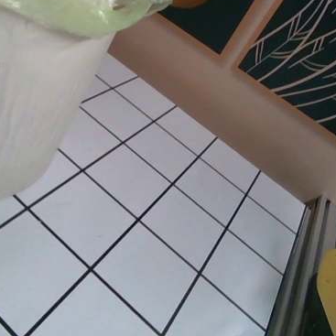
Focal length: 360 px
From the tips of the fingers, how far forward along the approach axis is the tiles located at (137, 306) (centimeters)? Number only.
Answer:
19.3
